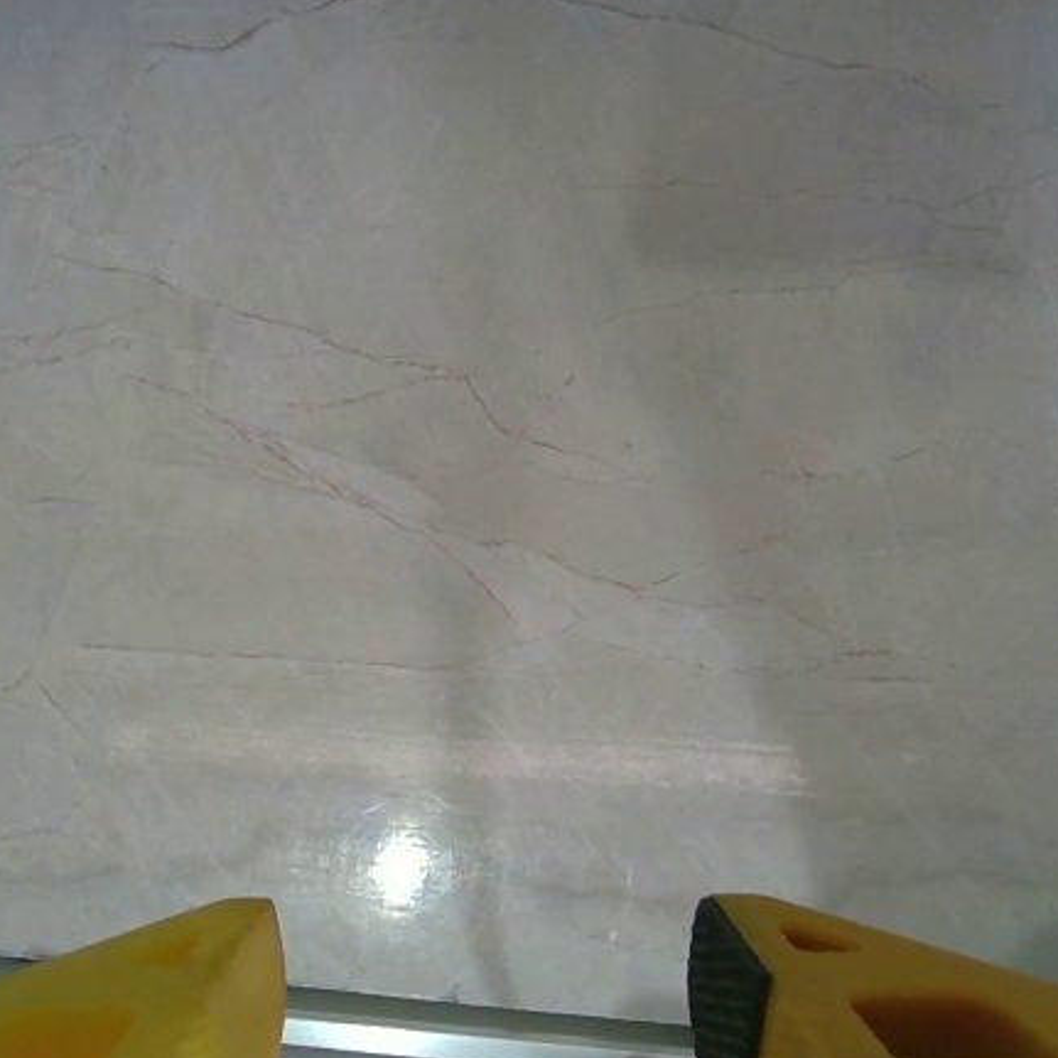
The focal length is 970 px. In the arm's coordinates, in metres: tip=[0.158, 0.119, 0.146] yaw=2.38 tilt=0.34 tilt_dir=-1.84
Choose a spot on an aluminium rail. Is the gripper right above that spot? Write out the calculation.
Aluminium rail: pixel (484, 1024)
Where the gripper would land: (579, 640)
Error right in the image ≈ -0.024 m
Error up in the image ≈ -0.105 m
Image right, in the arm's axes = (cos(yaw), sin(yaw)) = (cos(2.38), sin(2.38)) = (-0.724, 0.690)
Image up, in the arm's axes = (-sin(yaw), cos(yaw)) = (-0.690, -0.724)
Move = error right × image right + error up × image up = -0.024 × (-0.724, 0.690) + (-0.105) × (-0.690, -0.724) = (0.090, 0.059) m
New position = tip + move = (0.158, 0.119) + (0.090, 0.059) = (0.248, 0.178) m
Distance to move = √(0.090² + 0.059²) = 0.108 m
Lined up (within 0.02 m)? 0.108 ≥ 0.02, so no
